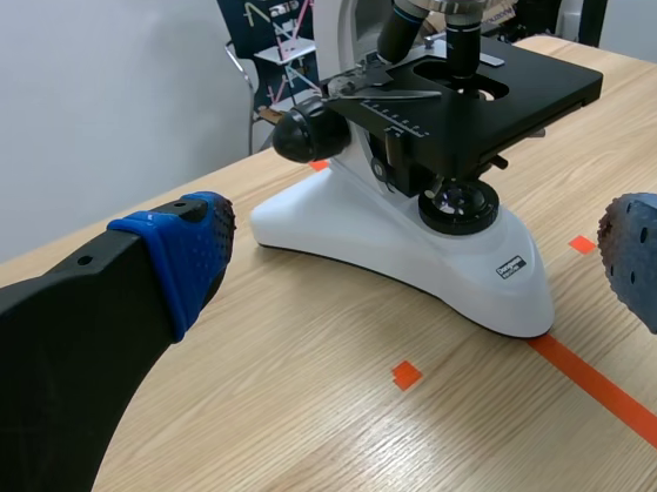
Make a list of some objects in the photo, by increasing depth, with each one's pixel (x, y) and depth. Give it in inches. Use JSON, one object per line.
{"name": "orange tape", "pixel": [406, 375], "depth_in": 13.8}
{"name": "orange tape", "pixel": [582, 244], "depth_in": 17.2}

